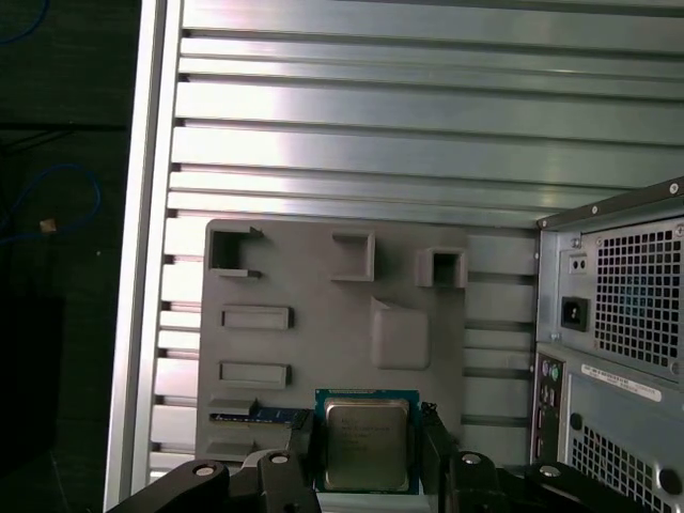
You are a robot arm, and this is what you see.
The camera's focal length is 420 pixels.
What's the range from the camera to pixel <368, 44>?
36.6cm

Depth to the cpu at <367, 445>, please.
14.2cm

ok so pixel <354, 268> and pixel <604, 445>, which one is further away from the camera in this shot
pixel <354, 268>

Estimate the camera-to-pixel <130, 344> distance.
35.9cm

